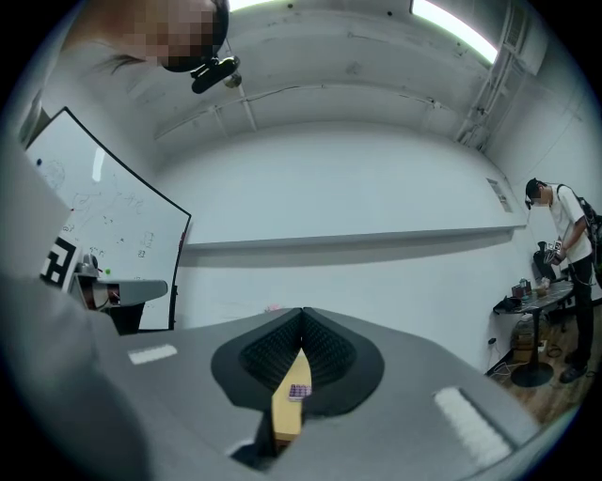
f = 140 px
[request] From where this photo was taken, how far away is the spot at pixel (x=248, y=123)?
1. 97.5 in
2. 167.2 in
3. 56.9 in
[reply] 3. 56.9 in
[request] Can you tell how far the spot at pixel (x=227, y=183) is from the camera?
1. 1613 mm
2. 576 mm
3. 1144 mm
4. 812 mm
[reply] 3. 1144 mm
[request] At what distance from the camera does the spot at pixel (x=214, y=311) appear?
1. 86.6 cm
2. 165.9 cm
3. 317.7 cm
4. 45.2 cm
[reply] 1. 86.6 cm
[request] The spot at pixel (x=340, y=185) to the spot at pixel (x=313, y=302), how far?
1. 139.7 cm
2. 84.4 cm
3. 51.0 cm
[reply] 2. 84.4 cm
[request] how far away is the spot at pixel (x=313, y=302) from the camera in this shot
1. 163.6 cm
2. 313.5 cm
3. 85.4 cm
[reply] 3. 85.4 cm
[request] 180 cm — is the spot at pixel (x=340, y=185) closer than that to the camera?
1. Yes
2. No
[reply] 1. Yes
